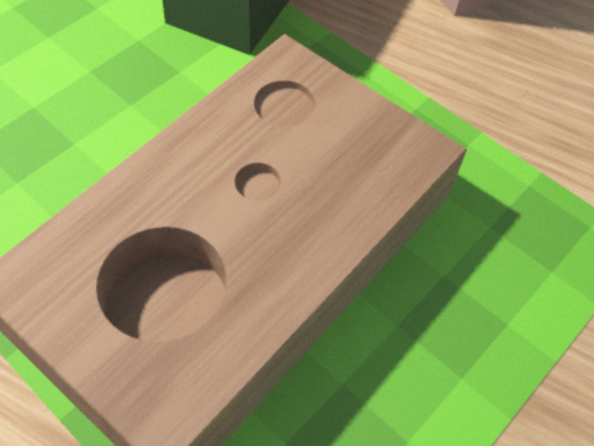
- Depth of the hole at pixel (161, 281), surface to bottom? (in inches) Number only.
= 0.7
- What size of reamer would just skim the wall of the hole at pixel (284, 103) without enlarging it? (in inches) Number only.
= 0.9
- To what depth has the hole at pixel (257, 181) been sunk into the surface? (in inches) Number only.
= 0.2
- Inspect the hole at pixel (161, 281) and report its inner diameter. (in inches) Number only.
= 1.7
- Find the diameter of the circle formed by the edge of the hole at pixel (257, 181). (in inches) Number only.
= 0.7
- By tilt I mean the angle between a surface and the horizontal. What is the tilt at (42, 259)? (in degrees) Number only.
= 0
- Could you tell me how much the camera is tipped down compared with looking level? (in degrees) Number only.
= 57
